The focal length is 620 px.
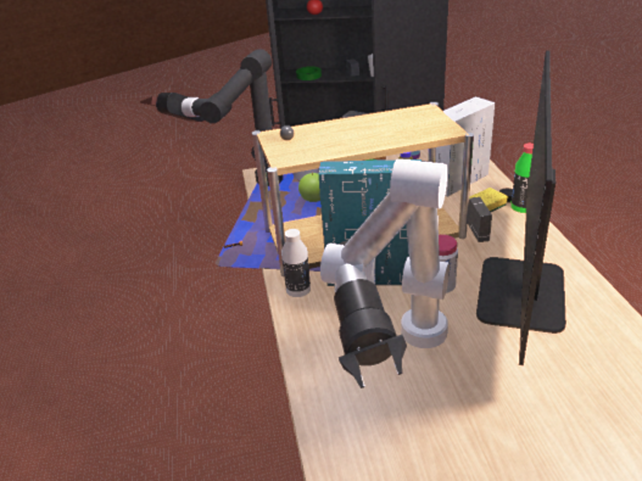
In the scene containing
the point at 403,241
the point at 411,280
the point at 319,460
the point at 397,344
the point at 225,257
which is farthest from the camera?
the point at 225,257

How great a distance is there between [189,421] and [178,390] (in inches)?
5.38

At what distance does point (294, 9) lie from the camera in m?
2.60

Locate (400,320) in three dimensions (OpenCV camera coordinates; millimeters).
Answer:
(158, 160, 1240)

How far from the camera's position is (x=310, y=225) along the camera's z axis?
1521 millimetres

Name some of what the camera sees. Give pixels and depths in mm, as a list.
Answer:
- monitor [508,270]: 1332 mm
- bottle [295,264]: 1275 mm
- box [479,219]: 1414 mm

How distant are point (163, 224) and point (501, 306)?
6.070ft

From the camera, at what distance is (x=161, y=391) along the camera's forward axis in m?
1.94

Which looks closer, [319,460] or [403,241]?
[319,460]

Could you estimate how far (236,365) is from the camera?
2005 mm

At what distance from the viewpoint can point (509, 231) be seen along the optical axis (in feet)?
4.83

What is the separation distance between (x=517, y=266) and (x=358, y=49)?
1620 mm

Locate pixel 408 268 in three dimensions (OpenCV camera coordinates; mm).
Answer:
(157, 50, 1108)

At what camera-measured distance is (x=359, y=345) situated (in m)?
0.91

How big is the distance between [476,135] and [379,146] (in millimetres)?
415

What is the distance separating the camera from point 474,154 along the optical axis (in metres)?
1.62

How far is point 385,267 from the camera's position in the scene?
4.283 feet

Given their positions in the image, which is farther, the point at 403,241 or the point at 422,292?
the point at 403,241
